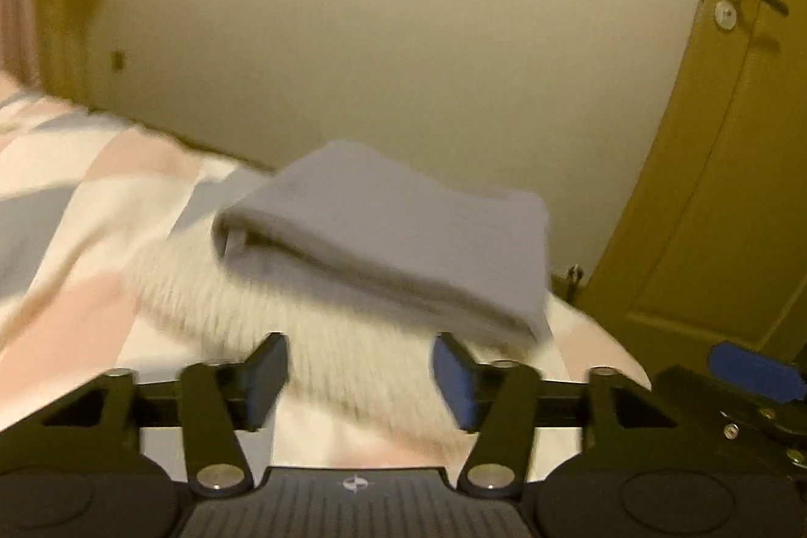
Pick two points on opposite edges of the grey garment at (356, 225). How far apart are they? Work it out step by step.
Actual size ≈ 19.6 cm
Endpoints: (248, 195), (547, 280)
Apparent size = √((547 − 248)² + (280 − 195)²) = 311 px
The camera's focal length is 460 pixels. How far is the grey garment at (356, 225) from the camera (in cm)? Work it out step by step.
Depth = focal length × actual size ÷ apparent size = 460 × 19.6 ÷ 311 = 29.0 cm
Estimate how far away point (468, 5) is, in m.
1.043
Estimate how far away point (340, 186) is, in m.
0.330
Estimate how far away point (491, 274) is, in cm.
25.9
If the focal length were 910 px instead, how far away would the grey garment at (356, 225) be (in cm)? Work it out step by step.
Depth = focal length × actual size ÷ apparent size = 910 × 19.6 ÷ 311 = 57.4 cm
